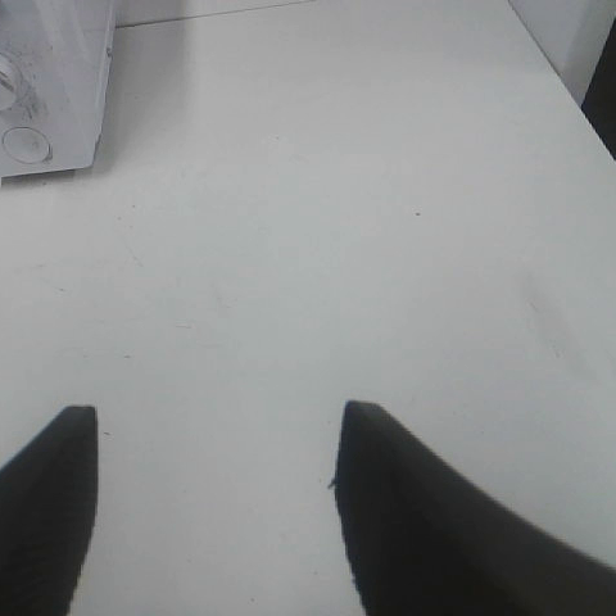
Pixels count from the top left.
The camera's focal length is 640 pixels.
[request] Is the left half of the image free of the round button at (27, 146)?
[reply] no
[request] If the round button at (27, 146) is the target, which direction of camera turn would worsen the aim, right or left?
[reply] right
